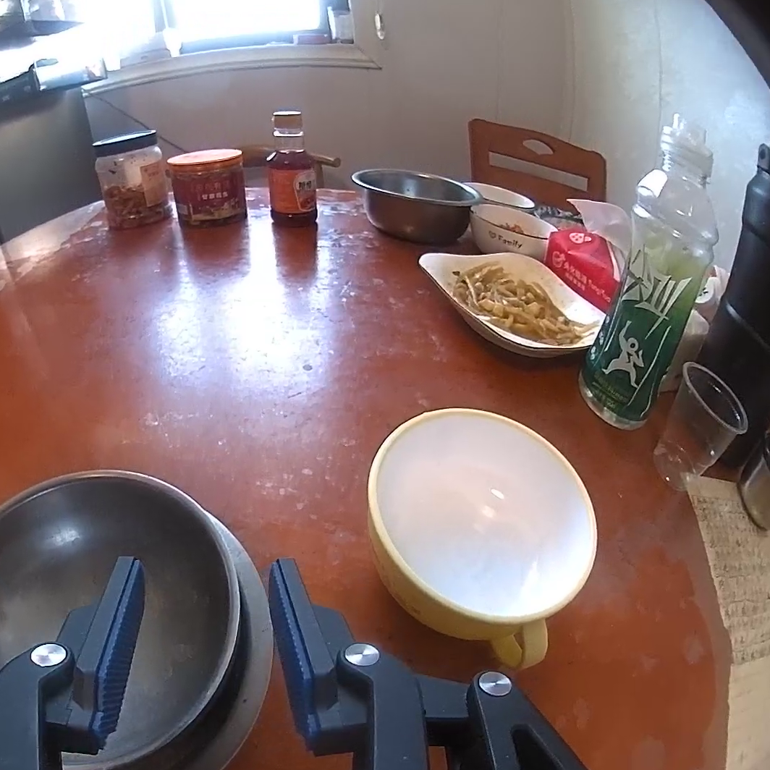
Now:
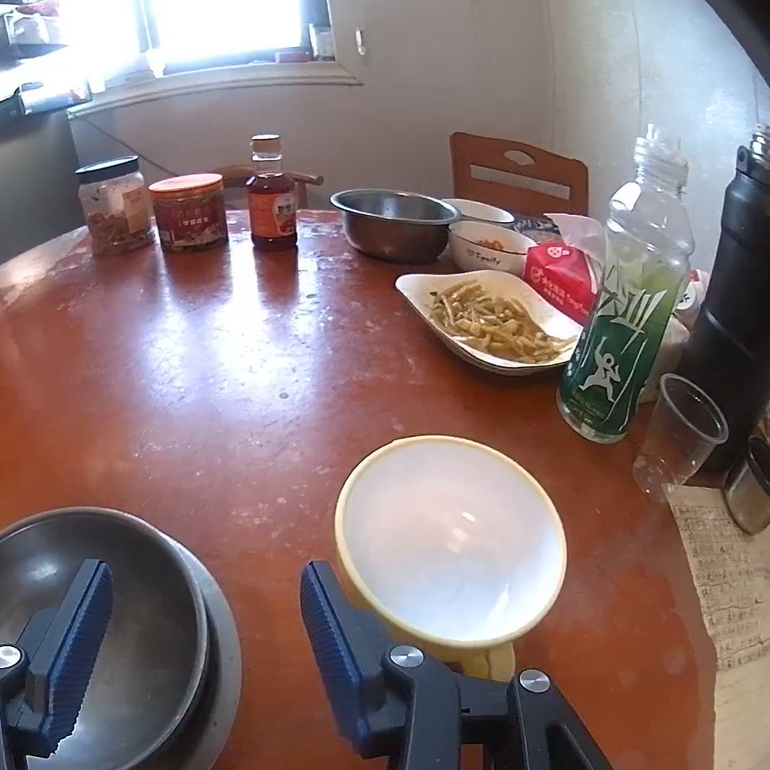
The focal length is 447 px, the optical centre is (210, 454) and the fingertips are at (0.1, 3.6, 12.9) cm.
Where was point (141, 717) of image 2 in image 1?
[163, 694]
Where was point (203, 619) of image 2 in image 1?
[236, 590]
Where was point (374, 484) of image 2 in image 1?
[403, 456]
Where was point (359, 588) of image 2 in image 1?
[394, 559]
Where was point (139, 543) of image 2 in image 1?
[166, 508]
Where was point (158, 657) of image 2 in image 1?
[181, 630]
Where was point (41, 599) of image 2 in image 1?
[61, 569]
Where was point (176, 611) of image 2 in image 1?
[203, 581]
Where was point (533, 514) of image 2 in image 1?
[562, 492]
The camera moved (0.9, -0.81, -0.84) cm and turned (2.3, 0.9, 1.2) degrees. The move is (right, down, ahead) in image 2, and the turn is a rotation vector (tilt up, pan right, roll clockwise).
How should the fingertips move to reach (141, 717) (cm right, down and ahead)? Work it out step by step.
Match in image 1: (163, 694)
Lens distortion: too large to triangulate
Depth ≈ 14.0 cm
Right of the camera ≈ -2.5 cm
Down from the camera ≈ 9.5 cm
Offset = (right, down, depth) − fingertips = (-2.5, 9.5, 14.0) − (0.1, 3.6, 12.9) = (-2.6, 5.9, 1.1) cm
Would closing now pinch that exact spot? no
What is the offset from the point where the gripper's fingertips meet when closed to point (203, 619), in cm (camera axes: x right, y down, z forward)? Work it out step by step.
Match in image 1: (236, 590)
Lens distortion: small
With the camera's turn undone = (236, 590) rotated by (-2.3, -0.9, -1.2) degrees = (232, 609)
Shift in x = 232 − 203 = 29 px
Pixels from centre = 232 − 210 = 22 px
Depth = (focal length × move right − pixels from centre × move ahead) / shift = (447 × 0.9 − 22 × (-0.84)) / 29 = (402.3 − (-18.48)) / 29 = 420.78 / 29 = 14.5 cm
Right of the camera ≈ -0.2 cm
Down from the camera ≈ 5.6 cm
Offset = (right, down, depth) − fingertips = (-0.2, 5.6, 14.5) − (0.1, 3.6, 12.9) = (-0.3, 2.0, 1.6) cm
Would closing now pinch that exact spot? no
